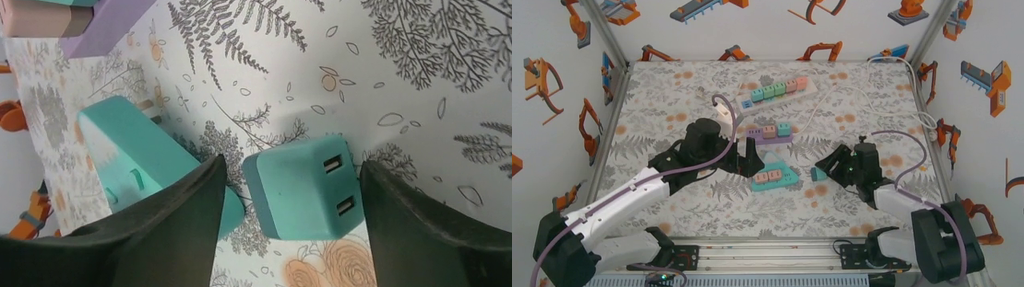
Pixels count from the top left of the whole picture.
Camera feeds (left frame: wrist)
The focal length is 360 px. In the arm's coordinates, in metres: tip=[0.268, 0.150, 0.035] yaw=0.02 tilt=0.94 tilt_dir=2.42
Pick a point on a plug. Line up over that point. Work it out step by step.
Plug: at (305, 200)
Where the gripper would land: (292, 167)
Gap right in the picture ≈ 0.009 m
Gap up in the picture ≈ -0.011 m
Picture right, in the arm's axes = (cos(yaw), sin(yaw)) = (cos(0.02), sin(0.02)) = (1.000, 0.020)
Picture up, in the arm's axes = (-sin(yaw), cos(yaw)) = (-0.020, 1.000)
Move = gap right · picture right + gap up · picture up = 0.009 · (1.000, 0.020) + (-0.011) · (-0.020, 1.000) = (0.009, -0.011) m
Goal = tip + move = (0.268, 0.150) + (0.009, -0.011) = (0.277, 0.139) m
Length of the move = √(0.009² + (-0.011)²) = 0.014 m
Lined up to begin with (within 0.02 m)? 0.014 < 0.02, so yes
